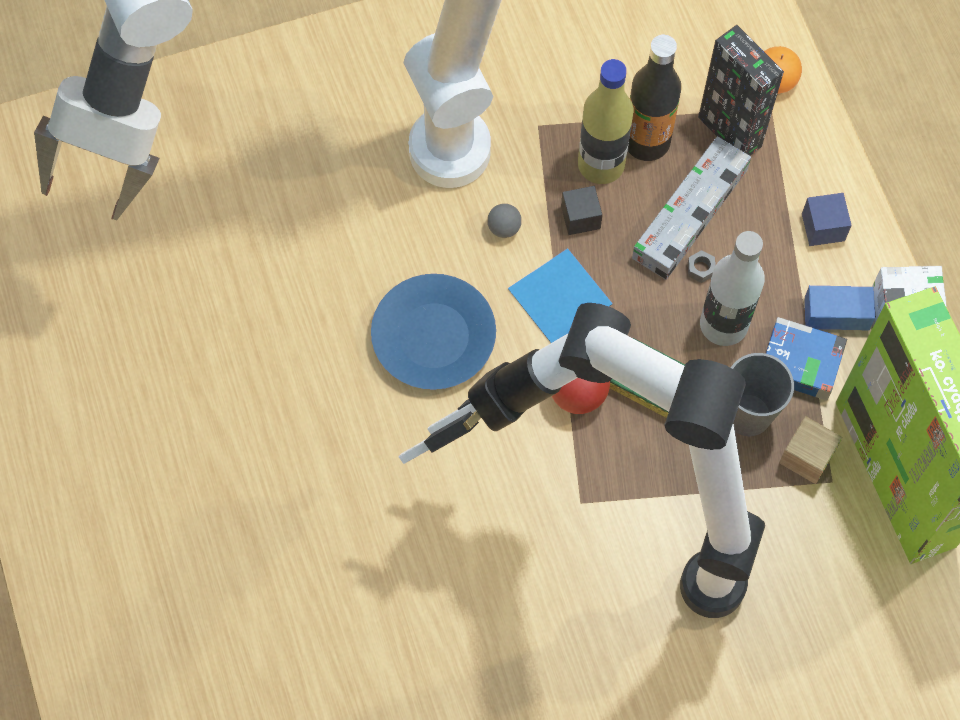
Operator: Depth of the nut seen at (x=701, y=258) from the viewer?
Robot: 238 cm
Operator: From the camera's point of view, is the spot at pixel (x=850, y=620) or the spot at pixel (x=915, y=246) farther away?
Robot: the spot at pixel (x=915, y=246)
Operator: From where this photo was taken, how far away is the block seen at (x=826, y=219)?
Robot: 236 cm
Operator: distance from the spot at pixel (x=406, y=358) to the box seen at (x=807, y=356)?
Robot: 48 cm
Operator: Estimate how far from the lens the box seen at (x=807, y=356) is.
Robot: 231 cm
Operator: Less than 100 cm between the lens and the spot at pixel (x=580, y=193)?
Robot: nope
Operator: For the spot at pixel (x=935, y=533) and the spot at pixel (x=957, y=310), which is farther from the camera?
Robot: the spot at pixel (x=957, y=310)
Operator: please estimate depth for the spot at pixel (x=406, y=358)
Robot: 233 cm
